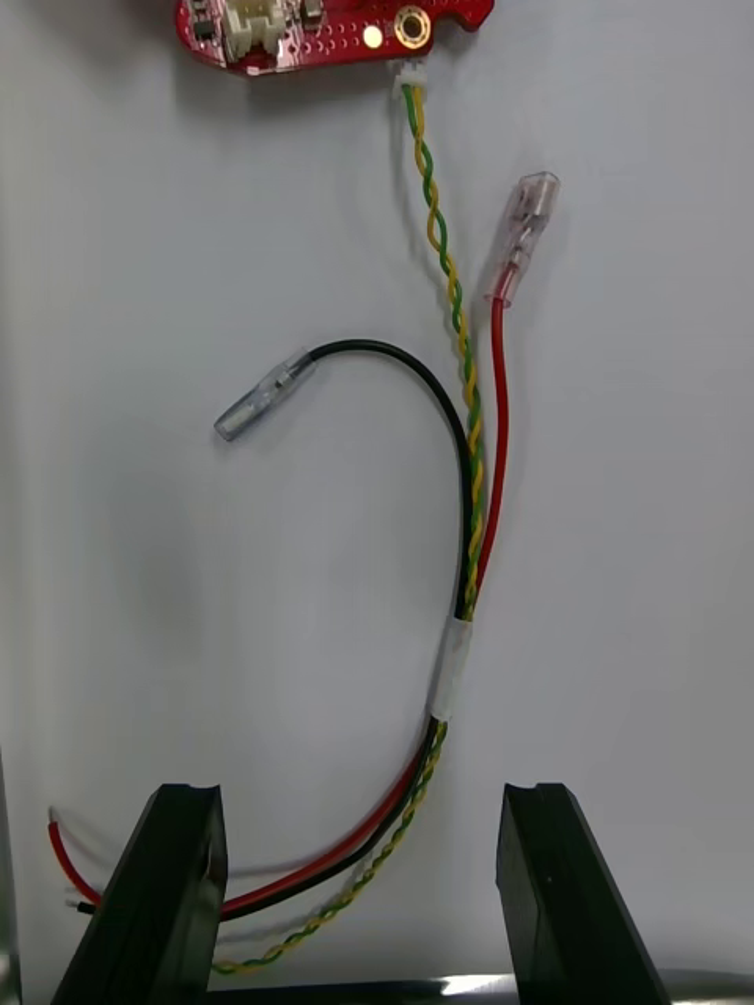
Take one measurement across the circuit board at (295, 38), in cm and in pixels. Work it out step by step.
Physical size ≈ 3.9 cm
Endpoints: (179, 38), (432, 38)
Apparent size = 432 − 179 = 253 px
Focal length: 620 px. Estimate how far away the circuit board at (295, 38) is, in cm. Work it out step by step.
Depth = focal length × physical size / apparent size = 620 × 3.9 / 253 = 9.6 cm
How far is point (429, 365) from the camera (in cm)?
11.8
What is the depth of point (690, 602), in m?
0.14
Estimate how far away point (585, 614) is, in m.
0.13
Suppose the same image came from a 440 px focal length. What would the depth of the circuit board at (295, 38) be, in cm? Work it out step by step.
Depth = focal length × physical size / apparent size = 440 × 3.9 / 253 = 6.8 cm
